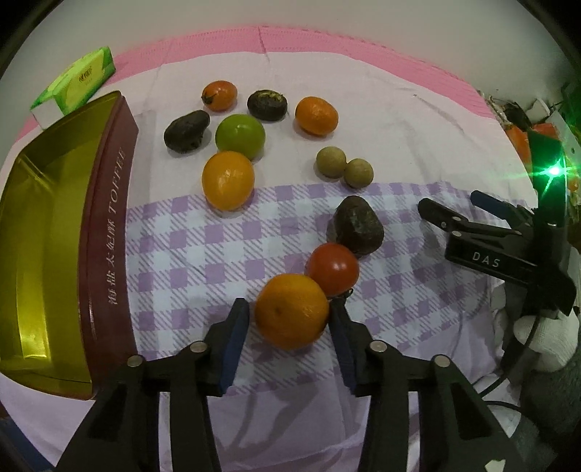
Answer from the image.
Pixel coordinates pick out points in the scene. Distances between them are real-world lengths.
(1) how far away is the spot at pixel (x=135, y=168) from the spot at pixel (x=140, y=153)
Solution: Approx. 1.7 cm.
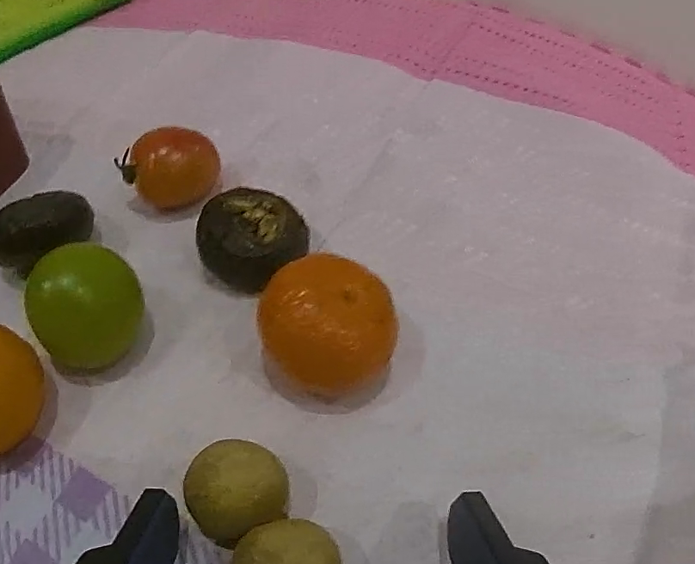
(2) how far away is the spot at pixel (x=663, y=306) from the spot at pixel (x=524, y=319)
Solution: Approx. 6.3 cm.
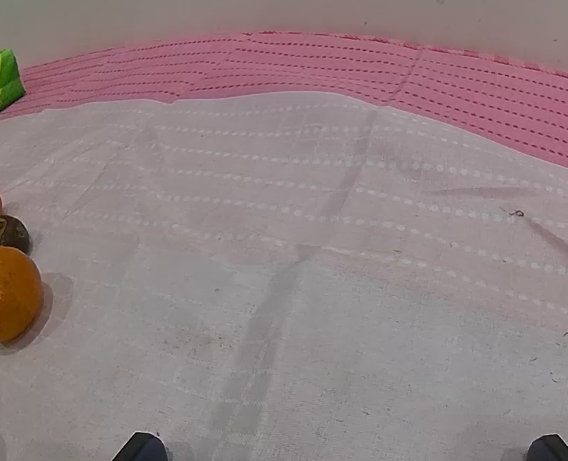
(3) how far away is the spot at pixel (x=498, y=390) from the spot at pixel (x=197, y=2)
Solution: Approx. 42.1 cm.
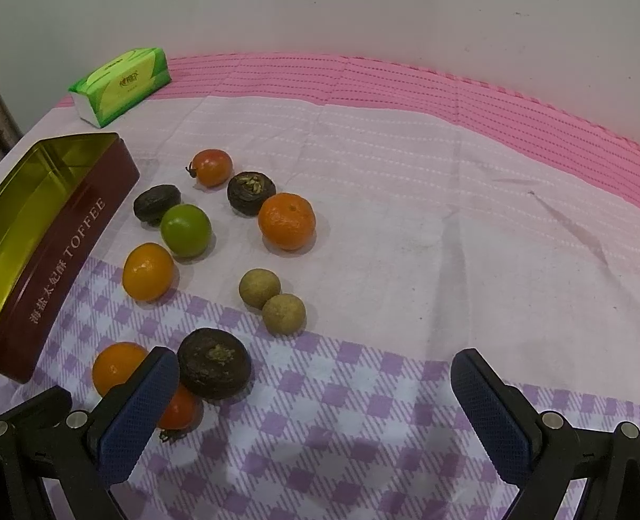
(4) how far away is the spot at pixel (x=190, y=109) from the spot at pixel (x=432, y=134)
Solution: Approx. 28.5 cm.
